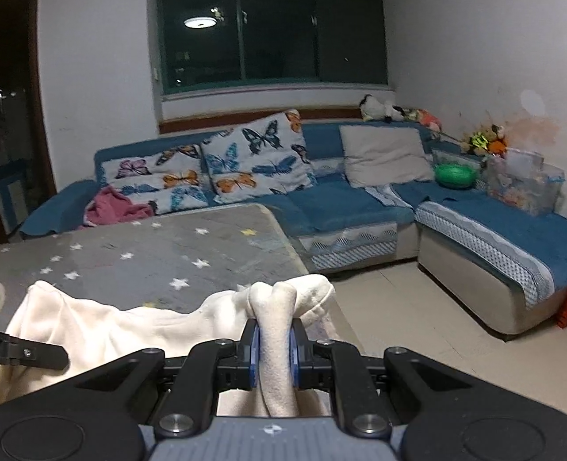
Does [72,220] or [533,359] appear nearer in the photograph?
[533,359]

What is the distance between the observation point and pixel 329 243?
1.49 metres

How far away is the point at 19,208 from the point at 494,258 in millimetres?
3795

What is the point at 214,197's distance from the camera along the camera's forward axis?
1.78 metres

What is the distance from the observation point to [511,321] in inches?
40.25

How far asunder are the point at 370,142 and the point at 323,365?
208.4 cm

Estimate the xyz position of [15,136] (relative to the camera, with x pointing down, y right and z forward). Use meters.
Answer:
(-1.160, -3.113, 2.779)

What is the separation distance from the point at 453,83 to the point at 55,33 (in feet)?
8.96

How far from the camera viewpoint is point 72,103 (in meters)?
1.67

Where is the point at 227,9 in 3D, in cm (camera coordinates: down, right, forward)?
(-185.4, -44.6, 227.0)

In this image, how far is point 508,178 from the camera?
1.43 meters

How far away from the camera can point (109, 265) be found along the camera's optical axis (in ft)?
1.50

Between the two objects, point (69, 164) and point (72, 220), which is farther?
point (69, 164)

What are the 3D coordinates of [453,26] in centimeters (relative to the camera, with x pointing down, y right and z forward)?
(-146.4, 121.6, 178.1)

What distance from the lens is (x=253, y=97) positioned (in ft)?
7.89

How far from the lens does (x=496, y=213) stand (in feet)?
4.45

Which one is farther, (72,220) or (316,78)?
(316,78)

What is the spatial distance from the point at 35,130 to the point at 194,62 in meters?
2.22

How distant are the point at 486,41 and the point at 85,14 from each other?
100.11 inches

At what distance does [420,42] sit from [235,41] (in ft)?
4.99

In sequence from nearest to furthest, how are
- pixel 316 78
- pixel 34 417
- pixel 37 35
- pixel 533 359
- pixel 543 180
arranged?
pixel 34 417, pixel 533 359, pixel 543 180, pixel 37 35, pixel 316 78

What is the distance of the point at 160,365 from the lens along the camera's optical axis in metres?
0.08

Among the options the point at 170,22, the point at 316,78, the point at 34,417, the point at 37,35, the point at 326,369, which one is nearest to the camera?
the point at 34,417
